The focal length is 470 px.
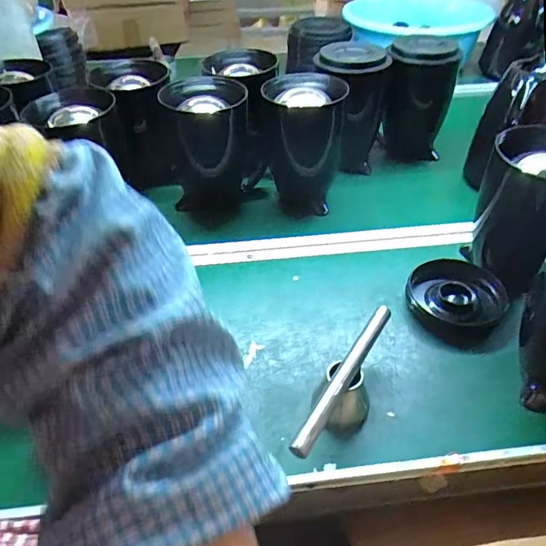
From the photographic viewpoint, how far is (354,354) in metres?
0.497

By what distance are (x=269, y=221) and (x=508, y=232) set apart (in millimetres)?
371

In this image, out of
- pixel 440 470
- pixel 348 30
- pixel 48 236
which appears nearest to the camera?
pixel 48 236

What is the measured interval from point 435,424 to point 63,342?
42.6cm

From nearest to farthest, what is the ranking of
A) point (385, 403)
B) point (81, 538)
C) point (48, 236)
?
point (81, 538) < point (48, 236) < point (385, 403)

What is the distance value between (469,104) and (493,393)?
808 millimetres

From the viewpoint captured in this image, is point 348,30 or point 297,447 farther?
point 348,30

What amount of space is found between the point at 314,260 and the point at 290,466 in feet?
1.032

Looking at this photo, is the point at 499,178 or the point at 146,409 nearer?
the point at 146,409

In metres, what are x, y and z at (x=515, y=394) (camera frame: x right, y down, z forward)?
(0.272, 0.137, 0.532)

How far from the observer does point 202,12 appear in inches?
81.06

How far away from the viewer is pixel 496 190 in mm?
608

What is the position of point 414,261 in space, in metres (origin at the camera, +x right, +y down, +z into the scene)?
(0.206, -0.016, 0.691)

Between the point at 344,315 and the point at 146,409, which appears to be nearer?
the point at 146,409

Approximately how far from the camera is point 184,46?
1.899m

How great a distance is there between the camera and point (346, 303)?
63.6cm

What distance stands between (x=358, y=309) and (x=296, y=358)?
0.112 m

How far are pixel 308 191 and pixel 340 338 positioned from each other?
320 millimetres

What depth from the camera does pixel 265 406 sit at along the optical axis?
52.4 cm

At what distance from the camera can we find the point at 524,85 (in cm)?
73.0

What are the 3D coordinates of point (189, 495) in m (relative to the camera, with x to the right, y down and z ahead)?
(-0.033, 0.088, 0.188)

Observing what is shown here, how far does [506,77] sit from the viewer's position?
0.769 metres

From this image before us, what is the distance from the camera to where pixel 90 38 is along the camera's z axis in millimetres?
1583
